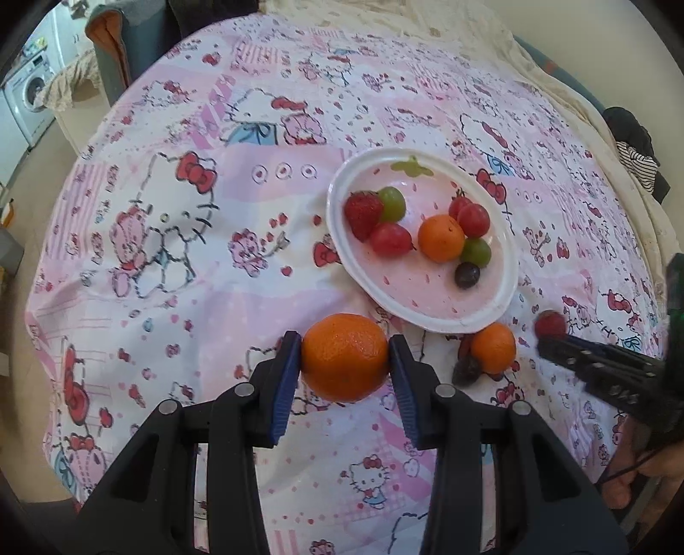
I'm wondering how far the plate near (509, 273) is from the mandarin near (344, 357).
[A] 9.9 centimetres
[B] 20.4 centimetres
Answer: [B] 20.4 centimetres
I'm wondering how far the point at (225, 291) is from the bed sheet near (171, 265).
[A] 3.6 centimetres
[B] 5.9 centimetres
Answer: [B] 5.9 centimetres
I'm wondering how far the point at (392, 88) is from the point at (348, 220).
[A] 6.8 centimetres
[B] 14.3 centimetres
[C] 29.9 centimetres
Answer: [C] 29.9 centimetres
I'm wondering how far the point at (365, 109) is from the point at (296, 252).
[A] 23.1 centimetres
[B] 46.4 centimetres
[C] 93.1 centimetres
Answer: [A] 23.1 centimetres
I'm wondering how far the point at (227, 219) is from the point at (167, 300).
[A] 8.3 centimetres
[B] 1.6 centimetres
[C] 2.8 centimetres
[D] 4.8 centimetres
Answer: [A] 8.3 centimetres
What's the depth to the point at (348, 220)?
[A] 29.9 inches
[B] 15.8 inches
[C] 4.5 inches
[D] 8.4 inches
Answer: [D] 8.4 inches
